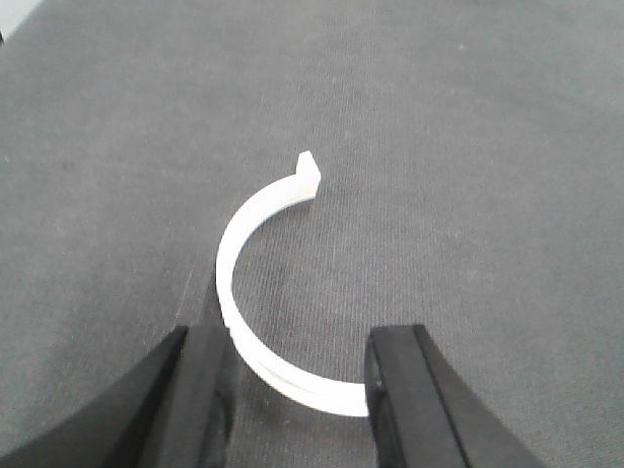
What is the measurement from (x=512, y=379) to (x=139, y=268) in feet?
0.754

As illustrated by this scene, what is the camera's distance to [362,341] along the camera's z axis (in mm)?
298

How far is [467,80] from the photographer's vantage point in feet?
1.510

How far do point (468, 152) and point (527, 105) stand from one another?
92 mm

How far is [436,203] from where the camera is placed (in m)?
0.368

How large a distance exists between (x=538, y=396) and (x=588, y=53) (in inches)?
14.81

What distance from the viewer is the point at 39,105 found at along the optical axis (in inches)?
15.55

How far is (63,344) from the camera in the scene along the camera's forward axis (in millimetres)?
281

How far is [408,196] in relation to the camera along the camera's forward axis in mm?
370

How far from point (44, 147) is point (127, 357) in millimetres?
186

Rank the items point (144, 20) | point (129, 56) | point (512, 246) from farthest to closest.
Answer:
point (144, 20) > point (129, 56) > point (512, 246)

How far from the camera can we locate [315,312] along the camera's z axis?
12.07 inches

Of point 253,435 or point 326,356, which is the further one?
point 326,356

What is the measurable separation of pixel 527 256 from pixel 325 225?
0.137 m

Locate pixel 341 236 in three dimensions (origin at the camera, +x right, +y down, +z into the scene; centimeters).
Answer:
(2.0, 0.1, 34.3)

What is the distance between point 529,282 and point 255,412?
19.2cm

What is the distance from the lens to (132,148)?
1.229 ft

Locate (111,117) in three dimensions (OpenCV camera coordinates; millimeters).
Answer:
(-159, -93, 393)

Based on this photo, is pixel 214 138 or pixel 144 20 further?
pixel 144 20

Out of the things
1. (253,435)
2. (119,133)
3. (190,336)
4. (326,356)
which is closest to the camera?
(190,336)

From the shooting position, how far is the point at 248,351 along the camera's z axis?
0.877 ft

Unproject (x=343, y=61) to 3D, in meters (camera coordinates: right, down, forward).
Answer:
(0.029, -0.159, 0.461)
